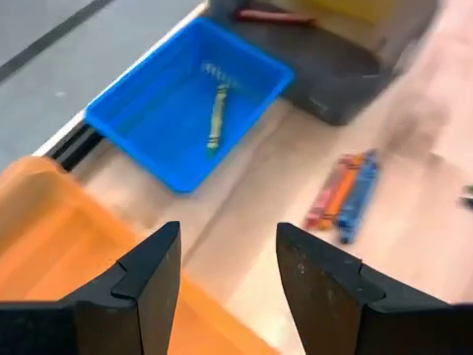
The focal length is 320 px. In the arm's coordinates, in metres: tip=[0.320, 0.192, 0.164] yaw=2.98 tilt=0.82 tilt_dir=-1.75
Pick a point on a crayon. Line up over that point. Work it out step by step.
Crayon: at (346, 185)
Going straight down, the gripper lands at: (210, 296)
Error right in the picture ~ 0.127 m
Error up in the picture ~ 0.098 m
Picture right, in the arm's axes = (cos(yaw), sin(yaw)) = (cos(2.98), sin(2.98)) = (-0.987, 0.161)
Picture up, in the arm's axes = (-sin(yaw), cos(yaw)) = (-0.161, -0.987)
Move = error right * picture right + error up * picture up = 0.127 * (-0.987, 0.161) + 0.098 * (-0.161, -0.987) = (-0.141, -0.076) m
New position = tip + move = (0.320, 0.192) + (-0.141, -0.076) = (0.179, 0.116) m
Distance to move = sqrt((-0.141)**2 + (-0.076)**2) = 0.160 m
Lined up already (within 0.02 m)? 0.160 >= 0.02, so no
